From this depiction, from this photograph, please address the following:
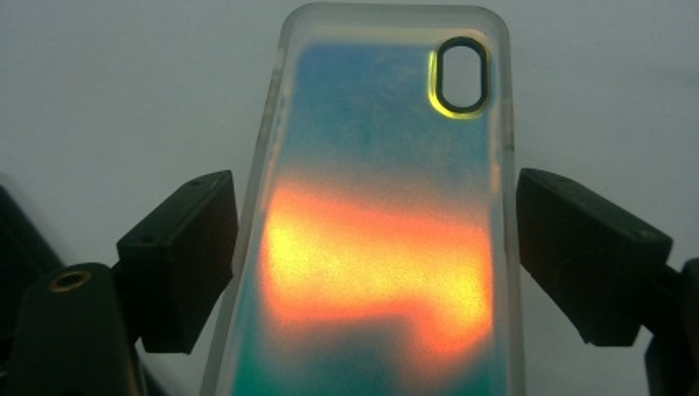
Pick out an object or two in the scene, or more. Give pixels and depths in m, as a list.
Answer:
- iridescent phone case (379, 248): 0.085 m

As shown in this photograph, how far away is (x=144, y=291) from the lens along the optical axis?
0.07m

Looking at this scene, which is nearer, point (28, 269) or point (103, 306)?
point (103, 306)

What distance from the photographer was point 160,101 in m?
0.17

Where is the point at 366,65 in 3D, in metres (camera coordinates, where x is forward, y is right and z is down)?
(0.102, 0.005, -0.038)

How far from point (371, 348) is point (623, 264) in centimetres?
5.2

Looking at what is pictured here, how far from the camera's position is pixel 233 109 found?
0.17 meters

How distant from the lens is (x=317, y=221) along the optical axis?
0.09 metres

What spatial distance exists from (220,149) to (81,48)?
0.345ft

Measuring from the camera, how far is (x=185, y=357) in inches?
4.79

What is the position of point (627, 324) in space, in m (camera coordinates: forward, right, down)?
(0.071, 0.056, 0.025)

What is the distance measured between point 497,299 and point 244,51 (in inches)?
6.24

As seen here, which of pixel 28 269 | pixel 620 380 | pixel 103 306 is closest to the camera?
pixel 103 306

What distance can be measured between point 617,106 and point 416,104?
0.340 ft

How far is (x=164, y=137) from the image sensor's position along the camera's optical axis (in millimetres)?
164

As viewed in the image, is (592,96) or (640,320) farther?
(592,96)

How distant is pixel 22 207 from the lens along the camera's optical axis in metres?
0.16

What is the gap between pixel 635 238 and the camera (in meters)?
0.07
